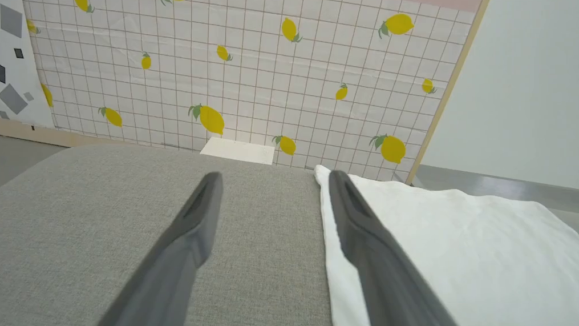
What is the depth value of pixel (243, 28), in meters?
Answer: I'd estimate 0.765 m.
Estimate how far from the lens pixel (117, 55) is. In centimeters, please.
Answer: That's 80.2 cm.
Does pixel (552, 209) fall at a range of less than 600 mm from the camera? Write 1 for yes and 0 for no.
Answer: 0
